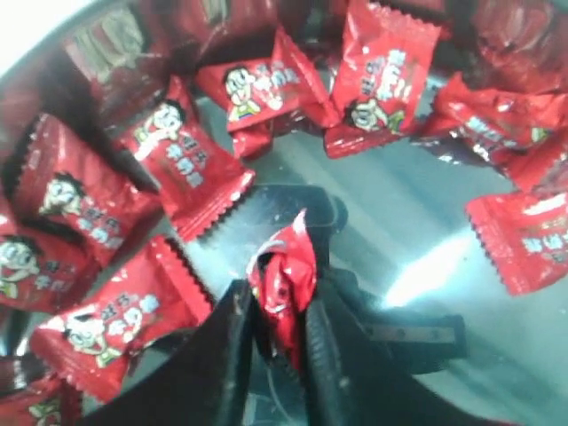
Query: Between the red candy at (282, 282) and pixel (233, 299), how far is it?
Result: 1.2 cm
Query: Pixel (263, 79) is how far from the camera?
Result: 11.4 cm
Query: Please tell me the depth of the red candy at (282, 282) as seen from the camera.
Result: 10.1 cm
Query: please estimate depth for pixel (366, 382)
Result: 7.1 cm
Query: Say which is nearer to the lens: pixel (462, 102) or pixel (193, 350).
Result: pixel (193, 350)
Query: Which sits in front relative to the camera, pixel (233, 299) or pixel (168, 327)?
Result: pixel (233, 299)
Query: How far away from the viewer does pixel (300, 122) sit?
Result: 12.4 cm
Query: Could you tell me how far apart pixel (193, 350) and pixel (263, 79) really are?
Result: 6.9 cm
